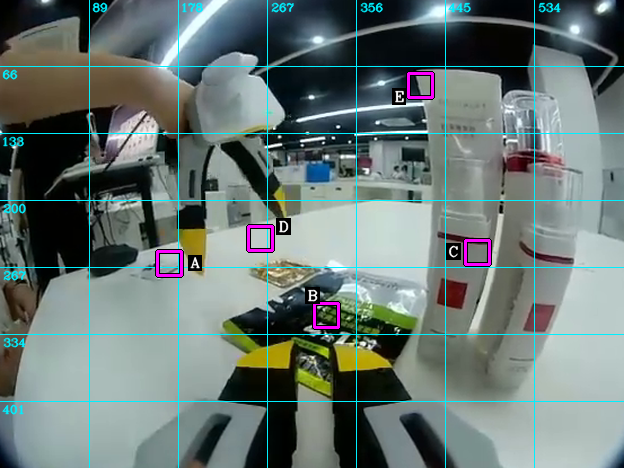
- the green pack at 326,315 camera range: 18.1 centimeters
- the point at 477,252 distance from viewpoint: 9.5 centimeters
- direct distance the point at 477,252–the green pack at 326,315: 12.4 centimeters
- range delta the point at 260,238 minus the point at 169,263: 12.0 centimeters
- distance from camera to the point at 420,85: 12.5 centimeters
